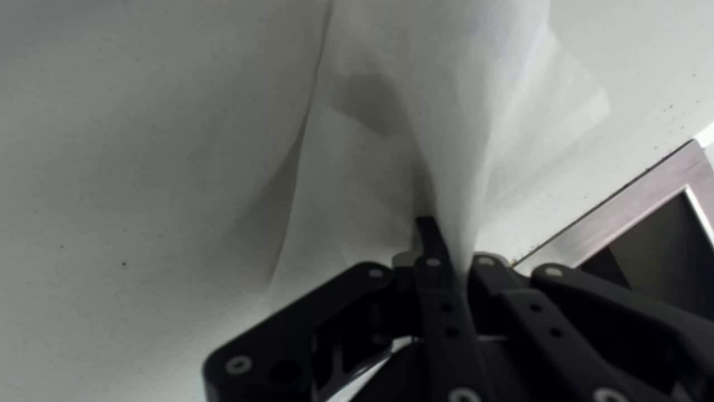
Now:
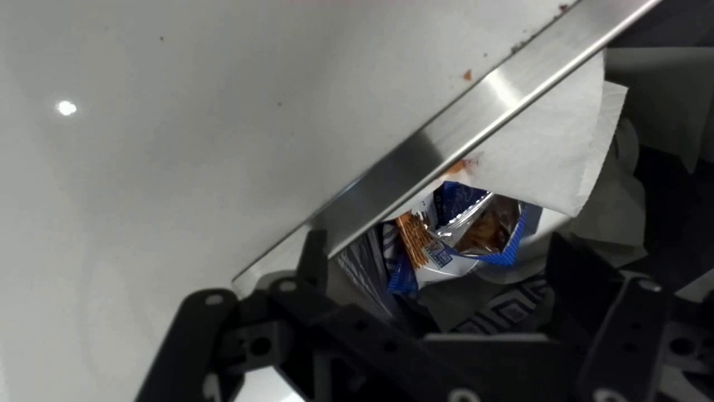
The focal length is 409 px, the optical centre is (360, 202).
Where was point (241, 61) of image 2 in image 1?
[206, 293]
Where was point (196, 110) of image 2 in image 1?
[149, 336]
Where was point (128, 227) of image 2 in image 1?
out of view
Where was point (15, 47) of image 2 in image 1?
out of view
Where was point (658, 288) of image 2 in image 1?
on the gripper
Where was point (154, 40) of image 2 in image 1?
[115, 265]
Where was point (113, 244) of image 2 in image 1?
out of view
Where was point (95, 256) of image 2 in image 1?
out of view
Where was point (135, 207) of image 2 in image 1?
out of view
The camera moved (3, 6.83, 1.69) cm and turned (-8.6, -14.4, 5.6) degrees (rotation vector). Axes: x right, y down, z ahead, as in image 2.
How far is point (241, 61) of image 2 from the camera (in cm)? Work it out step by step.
Same point in image 1: (206, 293)
Lens distortion: small
Without the rotation = (206, 293) rotated by (8.6, 14.4, -5.6) degrees = (323, 235)
Parallax in y = 235 - 61 = 174 px
Pixels from centre = 235 - 202 = 33 px
Depth = (focal length * move down - pixels from centre * move ahead) / parallax = (409 * 6.83 - 33 * 1.69) / 174 = (2793.47 - 55.77) / 174 = 2737.7 / 174 = 15.7 cm
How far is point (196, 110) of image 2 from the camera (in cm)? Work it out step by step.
Same point in image 1: (149, 336)
Lens distortion: small
Without the rotation = (149, 336) rotated by (8.6, 14.4, -5.6) degrees = (281, 275)
Parallax in y = 275 - 110 = 165 px
Pixels from centre = 275 - 202 = 73 px
Depth = (focal length * move down - pixels from centre * move ahead) / parallax = (409 * 6.83 - 73 * 1.69) / 165 = (2793.47 - 123.37) / 165 = 2670.1 / 165 = 16.2 cm
